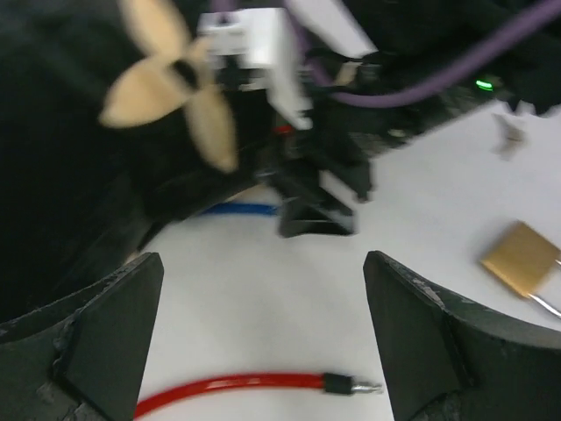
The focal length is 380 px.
From where the picture was taken, the surface at (179, 281) is about 14.7 inches away.
The range from the camera to the surface at (558, 132) is 17.6 inches.
The z-distance from the camera to the surface at (549, 207) is 15.8 inches.
Relative to the camera, the surface at (481, 126) is deeper than the surface at (270, 403) by 5.4 inches.
The surface at (549, 207) and the surface at (381, 56) are 11.8 inches apart.
The camera is separated from the surface at (381, 56) by 8.7 inches.
The distance from the camera to the surface at (209, 177) is 13.6 inches.
Straight-line distance, the surface at (270, 403) to the surface at (481, 126): 15.2 inches.
